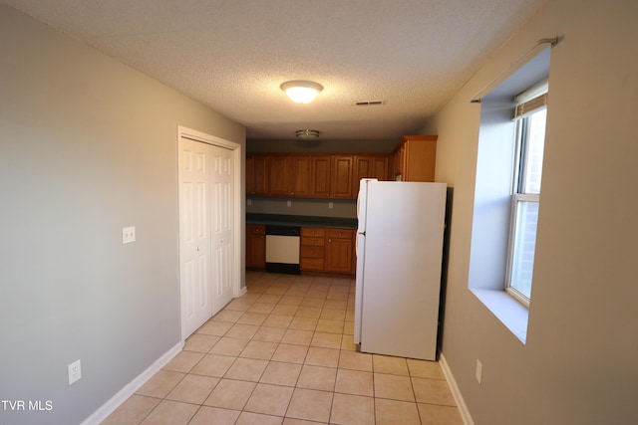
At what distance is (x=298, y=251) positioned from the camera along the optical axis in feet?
16.4

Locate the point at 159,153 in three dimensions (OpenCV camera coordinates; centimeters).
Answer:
(-129, -48, 236)

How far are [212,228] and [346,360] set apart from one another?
6.60ft

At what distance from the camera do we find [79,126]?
66.1 inches

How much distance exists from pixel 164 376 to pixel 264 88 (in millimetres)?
2483

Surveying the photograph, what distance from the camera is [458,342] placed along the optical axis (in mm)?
2197

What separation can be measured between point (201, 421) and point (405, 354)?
175 cm

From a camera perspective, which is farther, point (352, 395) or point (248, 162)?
point (248, 162)

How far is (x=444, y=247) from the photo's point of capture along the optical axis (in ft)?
8.67

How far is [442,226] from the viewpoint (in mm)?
2529

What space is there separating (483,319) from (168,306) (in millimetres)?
2449

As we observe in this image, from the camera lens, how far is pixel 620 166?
32.7 inches

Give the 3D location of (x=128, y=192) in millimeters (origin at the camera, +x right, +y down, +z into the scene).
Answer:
(-1346, -141, 2047)

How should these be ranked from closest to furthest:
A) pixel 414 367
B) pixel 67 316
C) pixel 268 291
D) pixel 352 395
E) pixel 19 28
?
1. pixel 19 28
2. pixel 67 316
3. pixel 352 395
4. pixel 414 367
5. pixel 268 291

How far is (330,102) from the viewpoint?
282 cm

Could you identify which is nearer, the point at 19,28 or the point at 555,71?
the point at 555,71

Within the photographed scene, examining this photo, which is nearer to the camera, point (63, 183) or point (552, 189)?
point (552, 189)

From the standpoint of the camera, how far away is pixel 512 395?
54.0 inches

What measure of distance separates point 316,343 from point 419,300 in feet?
3.56

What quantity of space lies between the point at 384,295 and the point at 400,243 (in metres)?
0.50

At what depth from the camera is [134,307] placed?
7.00ft

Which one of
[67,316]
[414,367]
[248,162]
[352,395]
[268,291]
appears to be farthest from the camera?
[248,162]

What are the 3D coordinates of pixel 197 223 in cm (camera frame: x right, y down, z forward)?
(-126, 11, 303)
